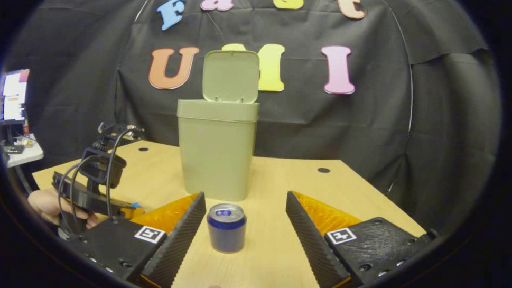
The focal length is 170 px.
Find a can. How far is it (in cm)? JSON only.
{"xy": [226, 226], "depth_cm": 19.6}
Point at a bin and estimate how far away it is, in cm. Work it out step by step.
Pixel: (218, 152)
Opposite edges: (178, 124), (255, 126)
Span in the image = √((255 − 178)² + (126 − 124)²) = 77 px
Actual span ≈ 19.2 cm
Distance from the camera = focal length × actual span / span in the image = 170 × 19.2 / 77 = 42.4 cm
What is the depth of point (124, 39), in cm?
82.3
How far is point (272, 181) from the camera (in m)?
0.569
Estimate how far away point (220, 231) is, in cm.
19.7
